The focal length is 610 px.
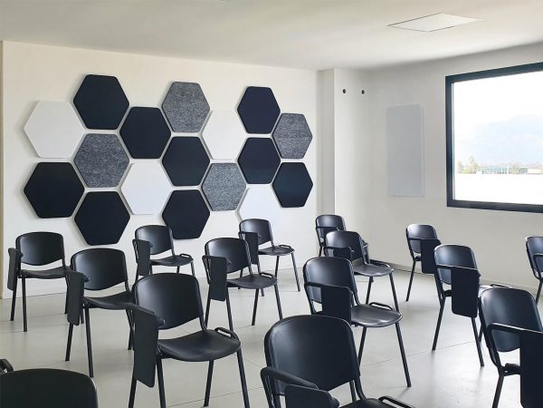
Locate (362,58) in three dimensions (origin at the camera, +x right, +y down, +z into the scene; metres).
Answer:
(1.15, -1.84, 7.77)

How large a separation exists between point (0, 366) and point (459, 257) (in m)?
3.55

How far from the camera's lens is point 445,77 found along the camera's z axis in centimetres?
783

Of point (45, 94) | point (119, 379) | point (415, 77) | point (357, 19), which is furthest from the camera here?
point (415, 77)

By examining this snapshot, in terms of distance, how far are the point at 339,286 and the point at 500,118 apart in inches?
171

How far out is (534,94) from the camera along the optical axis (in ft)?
22.6

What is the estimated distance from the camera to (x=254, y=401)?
3.70m

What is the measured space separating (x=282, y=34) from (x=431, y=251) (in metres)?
2.62

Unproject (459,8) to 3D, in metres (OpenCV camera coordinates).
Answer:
(1.60, -1.66, 5.24)

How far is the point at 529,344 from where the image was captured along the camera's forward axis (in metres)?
2.57

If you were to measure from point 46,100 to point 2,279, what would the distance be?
199cm

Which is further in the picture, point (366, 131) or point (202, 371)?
point (366, 131)

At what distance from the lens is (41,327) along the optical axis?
538cm

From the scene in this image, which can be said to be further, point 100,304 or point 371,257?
point 371,257

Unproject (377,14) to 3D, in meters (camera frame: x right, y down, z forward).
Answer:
(0.94, -1.68, 5.45)

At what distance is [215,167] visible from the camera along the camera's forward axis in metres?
7.88

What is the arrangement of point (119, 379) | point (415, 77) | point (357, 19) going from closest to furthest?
1. point (119, 379)
2. point (357, 19)
3. point (415, 77)

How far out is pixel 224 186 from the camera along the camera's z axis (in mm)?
7953

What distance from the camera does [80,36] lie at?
6.32 m

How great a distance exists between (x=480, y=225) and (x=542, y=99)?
64.0 inches

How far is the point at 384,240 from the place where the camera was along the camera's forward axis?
8727 mm

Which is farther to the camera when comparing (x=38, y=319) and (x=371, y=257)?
(x=371, y=257)

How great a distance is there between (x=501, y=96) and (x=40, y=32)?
5.14 m
